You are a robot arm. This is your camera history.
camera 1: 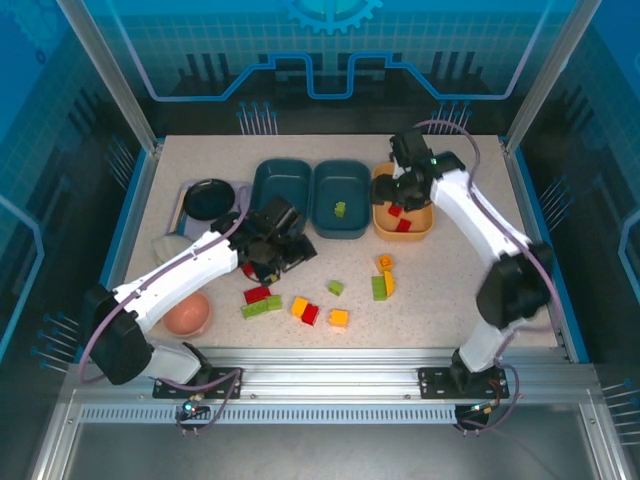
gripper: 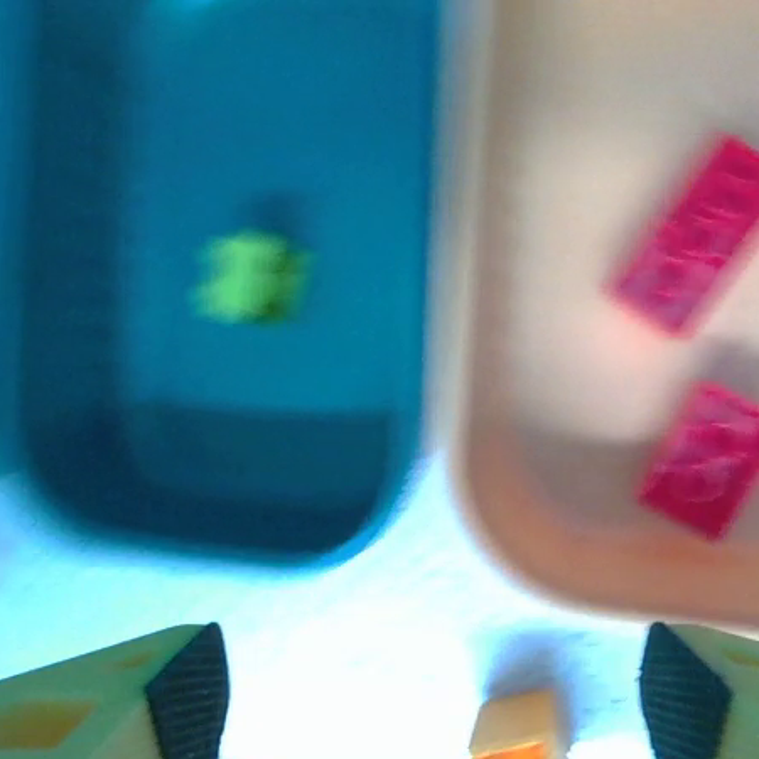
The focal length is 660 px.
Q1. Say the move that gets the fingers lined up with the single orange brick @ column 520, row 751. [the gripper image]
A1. Move 1.2 inches to the right and 5.2 inches down to align with the single orange brick @ column 520, row 751.

